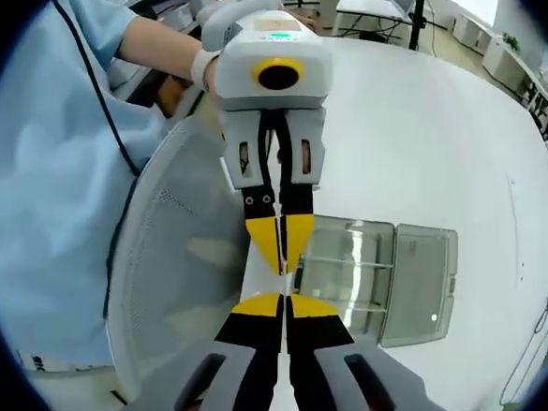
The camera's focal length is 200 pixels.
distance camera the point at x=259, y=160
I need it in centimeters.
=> About 13.9 cm.
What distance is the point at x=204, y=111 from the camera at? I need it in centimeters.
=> I'd say 152.0 cm.
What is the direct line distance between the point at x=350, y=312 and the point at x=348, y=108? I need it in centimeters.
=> About 36.0 cm apart.
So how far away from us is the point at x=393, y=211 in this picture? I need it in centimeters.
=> Close to 26.0 cm.
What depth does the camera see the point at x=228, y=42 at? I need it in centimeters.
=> Estimated at 9.0 cm.
